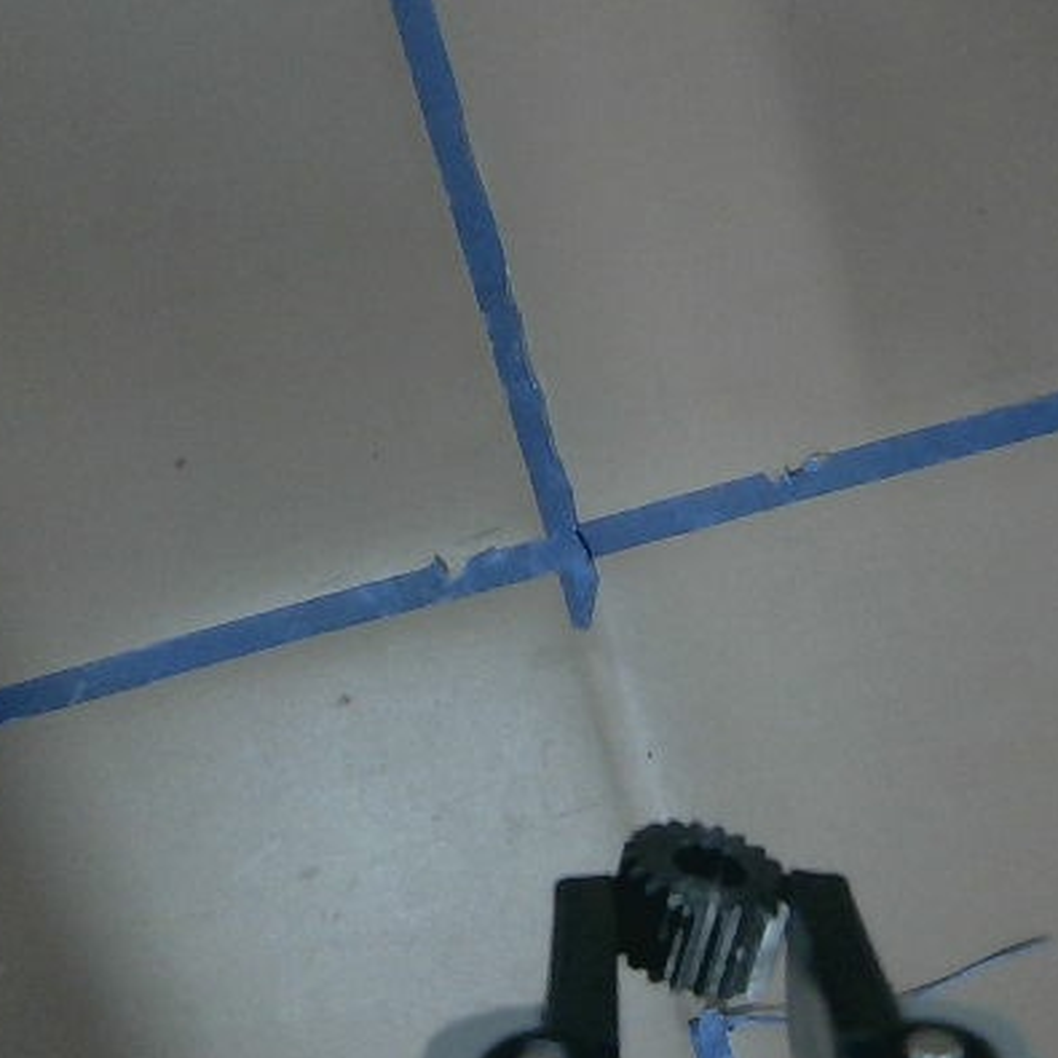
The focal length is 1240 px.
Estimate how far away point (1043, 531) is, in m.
0.32
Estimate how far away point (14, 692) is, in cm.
33.7
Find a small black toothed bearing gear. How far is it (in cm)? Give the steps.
Pixel: (695, 887)
Endpoints: (676, 990), (717, 829)
Size in the image = √((717 − 676)² + (990 − 829)²) = 166 px
True size ≈ 2.0 cm
Depth = focal length × true size / size in the image = 1240 × 2.0 / 166 = 14.9 cm
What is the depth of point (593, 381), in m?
0.32
